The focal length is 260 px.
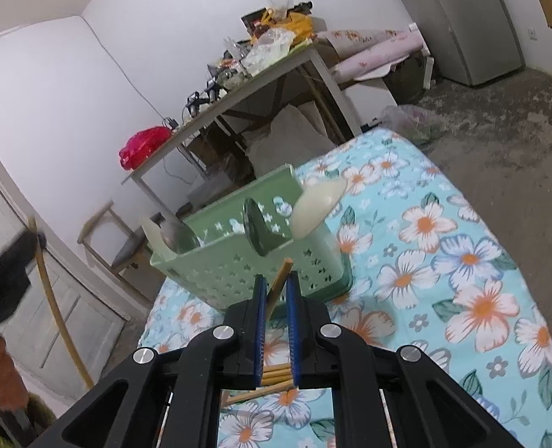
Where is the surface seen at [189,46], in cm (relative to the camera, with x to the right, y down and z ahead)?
(-77.3, -158.9, 184.8)

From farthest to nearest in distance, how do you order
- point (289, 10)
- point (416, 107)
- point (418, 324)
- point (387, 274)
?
point (289, 10) > point (416, 107) > point (387, 274) > point (418, 324)

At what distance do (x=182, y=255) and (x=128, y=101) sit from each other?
2574mm

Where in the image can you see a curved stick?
(57, 312)

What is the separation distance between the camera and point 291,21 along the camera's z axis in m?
1.393

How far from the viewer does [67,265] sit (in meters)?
1.361

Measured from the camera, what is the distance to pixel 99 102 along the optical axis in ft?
5.703

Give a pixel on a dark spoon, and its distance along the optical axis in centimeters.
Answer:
[258, 230], 21.9 centimeters

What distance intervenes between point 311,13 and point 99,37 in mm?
2203

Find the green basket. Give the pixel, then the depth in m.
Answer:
[234, 277], 0.260 m

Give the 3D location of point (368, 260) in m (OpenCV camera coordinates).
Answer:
(0.106, 0.042, 0.285)

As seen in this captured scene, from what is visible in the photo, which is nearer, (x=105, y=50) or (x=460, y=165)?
(x=460, y=165)

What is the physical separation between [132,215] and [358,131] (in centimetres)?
165.4

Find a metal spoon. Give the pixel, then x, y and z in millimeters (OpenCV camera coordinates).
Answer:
(179,230), at (-96, 7, 247)

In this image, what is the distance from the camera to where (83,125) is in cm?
155.1

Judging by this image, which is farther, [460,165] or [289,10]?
[289,10]

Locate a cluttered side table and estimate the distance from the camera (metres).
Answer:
(234,95), 0.929 metres

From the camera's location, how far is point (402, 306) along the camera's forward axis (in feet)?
0.708

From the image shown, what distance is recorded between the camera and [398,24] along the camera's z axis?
149.1 cm

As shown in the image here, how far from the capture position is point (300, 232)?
6.97 inches

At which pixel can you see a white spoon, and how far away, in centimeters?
(317, 208), 17.0 centimeters

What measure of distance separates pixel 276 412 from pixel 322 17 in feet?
7.625

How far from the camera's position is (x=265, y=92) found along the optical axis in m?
1.823
